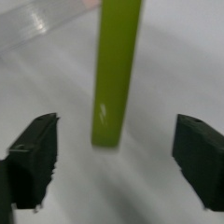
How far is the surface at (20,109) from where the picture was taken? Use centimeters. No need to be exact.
Roughly 19cm

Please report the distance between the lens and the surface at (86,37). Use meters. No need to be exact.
Roughly 0.25m

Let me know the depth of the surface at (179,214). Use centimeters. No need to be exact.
Roughly 14cm

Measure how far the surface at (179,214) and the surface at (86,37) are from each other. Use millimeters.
Roughly 213mm

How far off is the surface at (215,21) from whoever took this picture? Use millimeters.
Roughly 264mm

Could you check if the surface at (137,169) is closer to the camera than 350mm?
Yes

